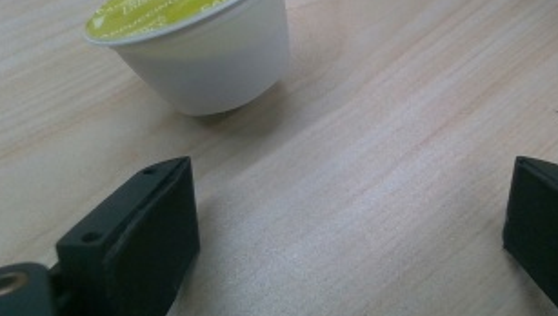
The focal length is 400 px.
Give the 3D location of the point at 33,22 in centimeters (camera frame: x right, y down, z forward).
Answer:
(-9.0, -5.0, 15.2)

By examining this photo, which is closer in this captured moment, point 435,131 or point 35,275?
point 35,275

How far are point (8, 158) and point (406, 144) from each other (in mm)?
120

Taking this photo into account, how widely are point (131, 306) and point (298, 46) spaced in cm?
9.9

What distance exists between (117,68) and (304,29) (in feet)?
0.216

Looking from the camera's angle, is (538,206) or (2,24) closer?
(538,206)

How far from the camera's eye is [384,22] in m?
0.140

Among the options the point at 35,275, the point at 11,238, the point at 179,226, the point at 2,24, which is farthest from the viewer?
the point at 2,24

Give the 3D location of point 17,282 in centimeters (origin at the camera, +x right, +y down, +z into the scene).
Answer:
(-3.9, 1.9, 6.3)

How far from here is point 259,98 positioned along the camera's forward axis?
5.05 inches

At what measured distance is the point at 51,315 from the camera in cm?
5.7

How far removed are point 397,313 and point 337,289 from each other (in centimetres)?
1.6

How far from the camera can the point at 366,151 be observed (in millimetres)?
116

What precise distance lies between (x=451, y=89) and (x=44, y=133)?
13.0cm

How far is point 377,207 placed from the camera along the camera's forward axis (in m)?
0.108

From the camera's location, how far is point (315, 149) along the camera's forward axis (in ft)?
0.387

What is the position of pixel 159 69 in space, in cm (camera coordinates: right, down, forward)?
(-2.9, -2.1, 9.8)

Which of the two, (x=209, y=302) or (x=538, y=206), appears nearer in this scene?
(x=538, y=206)

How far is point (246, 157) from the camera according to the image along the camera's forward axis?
4.67 inches

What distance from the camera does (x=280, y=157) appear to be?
11.8 cm

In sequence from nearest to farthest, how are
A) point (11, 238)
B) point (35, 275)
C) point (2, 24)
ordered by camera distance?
1. point (35, 275)
2. point (11, 238)
3. point (2, 24)

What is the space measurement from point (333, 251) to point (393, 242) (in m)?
0.016

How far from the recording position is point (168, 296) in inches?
3.22
